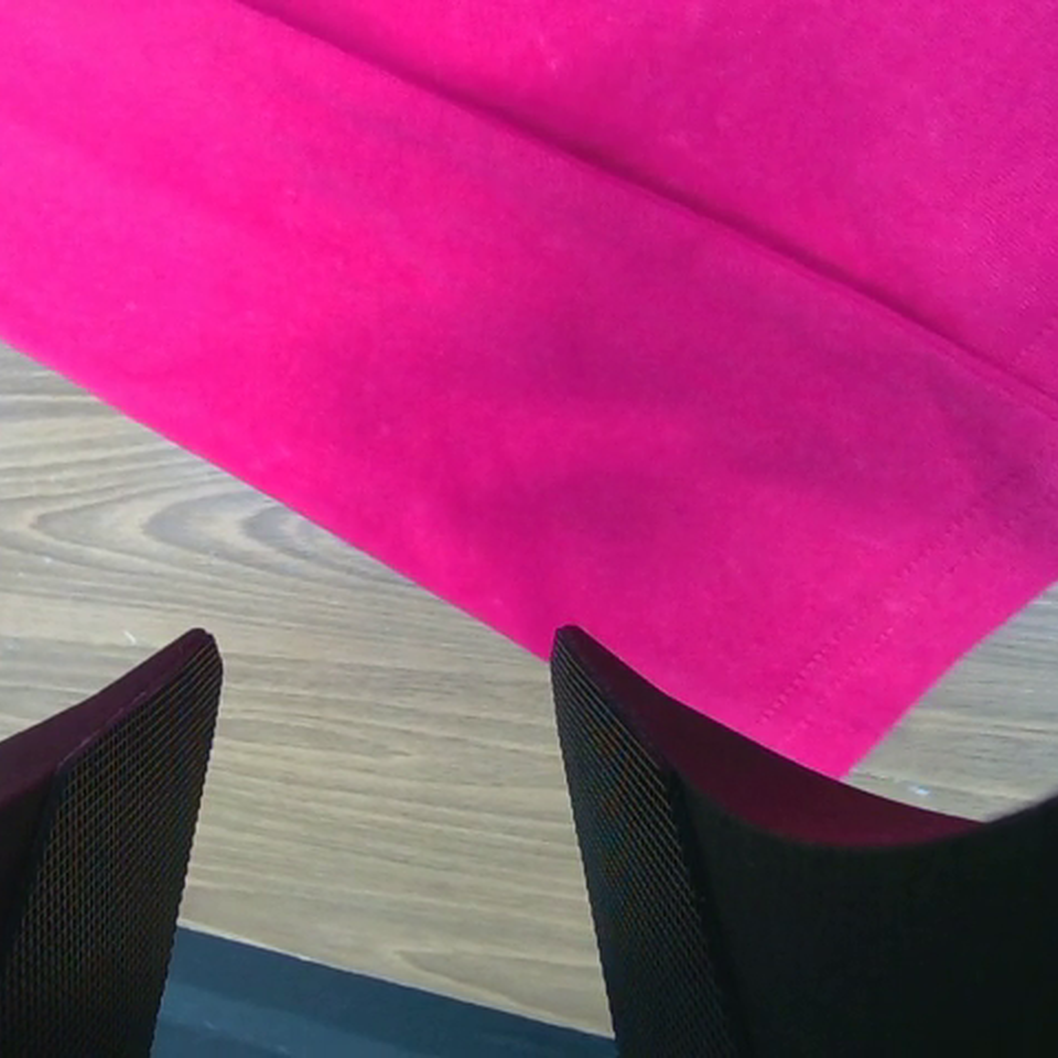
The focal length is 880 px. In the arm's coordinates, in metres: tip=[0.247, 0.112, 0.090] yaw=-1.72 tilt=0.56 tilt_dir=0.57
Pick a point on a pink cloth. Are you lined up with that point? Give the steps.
Pink cloth: at (675, 329)
Going straight down, the gripper lands at: (507, 485)
Offset right in the picture ≈ 0.034 m
Offset up in the picture ≈ 0.041 m
Picture right, in the arm's axes = (cos(yaw), sin(yaw)) = (cos(-1.72), sin(-1.72)) = (-0.149, -0.989)
Picture up, in the arm's axes = (-sin(yaw), cos(yaw)) = (0.989, -0.149)
Move = offset right × picture right + offset up × picture up = 0.034 × (-0.149, -0.989) + 0.041 × (0.989, -0.149) = (0.035, -0.040) m
Goal = tip + move = (0.247, 0.112) + (0.035, -0.040) = (0.282, 0.072) m
Length of the move = √(0.035² + (-0.040)²) = 0.053 m
Lined up (within 0.02 m)? 0.053 ≥ 0.02, so no
